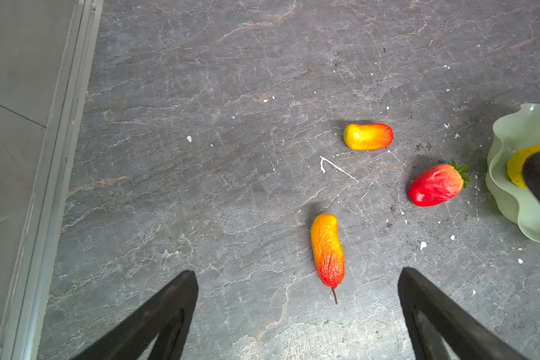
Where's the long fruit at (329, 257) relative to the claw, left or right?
right
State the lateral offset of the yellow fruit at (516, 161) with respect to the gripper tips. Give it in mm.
right: 338 mm
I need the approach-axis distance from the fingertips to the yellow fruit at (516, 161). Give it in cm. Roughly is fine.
approximately 23 cm
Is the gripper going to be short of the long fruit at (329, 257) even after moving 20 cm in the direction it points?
no
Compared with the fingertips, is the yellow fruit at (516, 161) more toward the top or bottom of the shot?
top
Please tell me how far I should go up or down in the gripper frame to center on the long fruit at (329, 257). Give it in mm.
down: 118 mm
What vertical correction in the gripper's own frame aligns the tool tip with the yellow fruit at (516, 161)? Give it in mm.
down: 50 mm
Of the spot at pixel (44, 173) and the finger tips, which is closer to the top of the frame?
the spot at pixel (44, 173)
